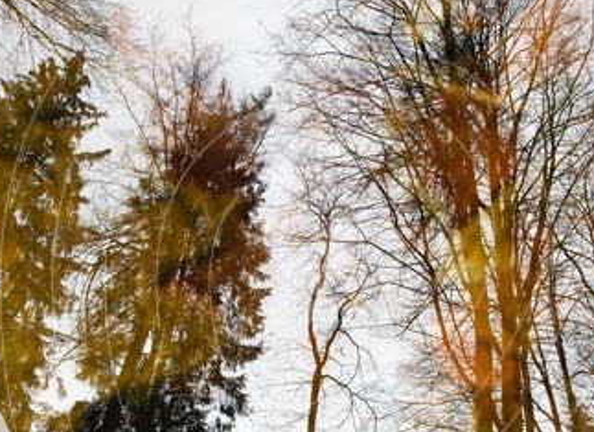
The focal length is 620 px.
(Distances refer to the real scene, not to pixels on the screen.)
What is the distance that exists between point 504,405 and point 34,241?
5.36 m

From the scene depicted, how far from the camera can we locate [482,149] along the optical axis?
7.58 meters

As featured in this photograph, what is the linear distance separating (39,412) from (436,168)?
543 centimetres

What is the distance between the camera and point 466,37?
810 cm

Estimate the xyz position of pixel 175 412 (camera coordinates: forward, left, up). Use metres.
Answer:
(7.36, 1.49, -2.45)

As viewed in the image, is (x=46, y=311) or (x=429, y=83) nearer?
(x=46, y=311)

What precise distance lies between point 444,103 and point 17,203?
5.01m

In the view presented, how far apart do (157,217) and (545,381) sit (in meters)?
5.51

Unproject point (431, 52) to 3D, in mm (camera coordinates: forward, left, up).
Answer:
(8203, -1721, 1982)

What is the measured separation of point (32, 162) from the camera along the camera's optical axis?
672cm

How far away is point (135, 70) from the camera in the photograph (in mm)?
7052

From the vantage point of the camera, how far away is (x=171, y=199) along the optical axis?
8.23 metres

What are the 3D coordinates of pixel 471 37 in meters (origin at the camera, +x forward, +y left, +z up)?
(8.07, -2.19, 2.13)

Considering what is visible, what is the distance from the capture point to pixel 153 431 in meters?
7.31

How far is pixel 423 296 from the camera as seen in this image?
792cm

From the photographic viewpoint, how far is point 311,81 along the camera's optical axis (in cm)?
851

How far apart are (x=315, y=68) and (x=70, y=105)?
10.5 feet

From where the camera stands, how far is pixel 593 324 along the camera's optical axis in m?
7.73

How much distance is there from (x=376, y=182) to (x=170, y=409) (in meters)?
3.93

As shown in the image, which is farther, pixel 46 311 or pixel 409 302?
pixel 409 302
